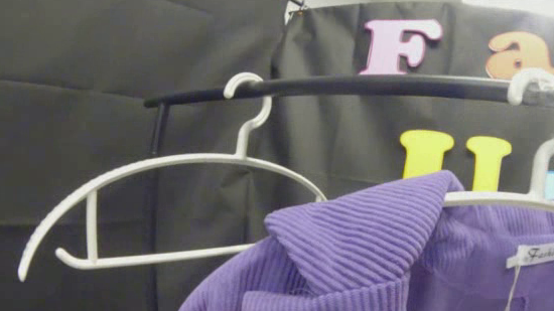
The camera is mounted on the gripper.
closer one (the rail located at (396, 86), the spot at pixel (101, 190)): rail located at (396, 86)
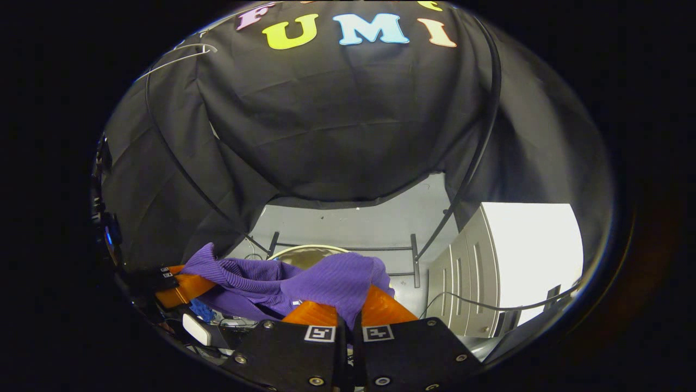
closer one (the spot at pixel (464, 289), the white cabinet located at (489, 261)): white cabinet located at (489, 261)
